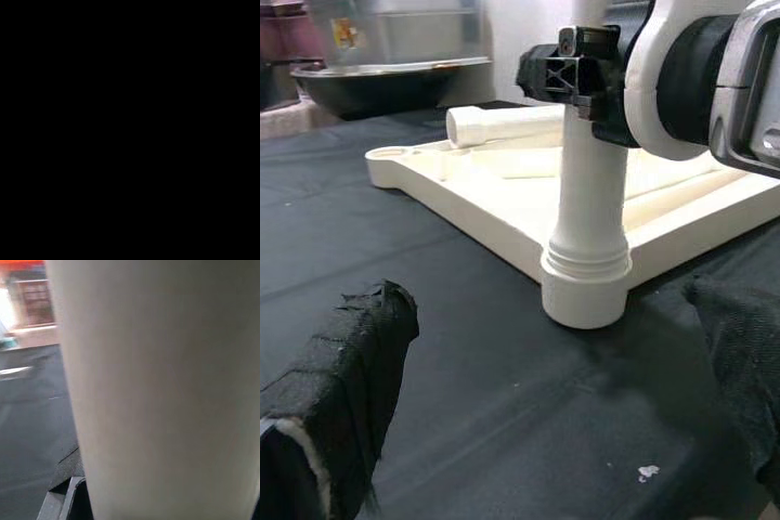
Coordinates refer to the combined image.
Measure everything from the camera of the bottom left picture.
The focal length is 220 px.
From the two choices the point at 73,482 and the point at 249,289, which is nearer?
the point at 249,289

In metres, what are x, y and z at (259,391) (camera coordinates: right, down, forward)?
(0.027, 0.000, 0.044)

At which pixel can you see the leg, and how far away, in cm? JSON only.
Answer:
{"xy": [176, 384], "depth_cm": 4.3}

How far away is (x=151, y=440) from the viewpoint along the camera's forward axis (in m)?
0.05

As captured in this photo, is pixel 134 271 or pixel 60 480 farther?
pixel 60 480

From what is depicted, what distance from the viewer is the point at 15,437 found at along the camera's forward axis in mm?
313

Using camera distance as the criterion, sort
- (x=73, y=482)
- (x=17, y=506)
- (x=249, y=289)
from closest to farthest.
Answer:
(x=249, y=289)
(x=73, y=482)
(x=17, y=506)

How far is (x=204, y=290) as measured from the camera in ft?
0.12

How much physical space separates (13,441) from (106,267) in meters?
0.32

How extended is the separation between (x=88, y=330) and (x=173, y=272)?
19 mm

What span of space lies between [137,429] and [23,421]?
1.129 ft

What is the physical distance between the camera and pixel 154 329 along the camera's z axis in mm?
39

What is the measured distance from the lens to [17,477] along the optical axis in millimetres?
251

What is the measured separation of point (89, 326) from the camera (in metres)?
0.04

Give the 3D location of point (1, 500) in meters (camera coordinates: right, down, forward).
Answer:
(-0.133, 0.114, 0.228)

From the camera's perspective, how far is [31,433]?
315 mm

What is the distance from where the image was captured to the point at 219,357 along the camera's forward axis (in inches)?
1.59
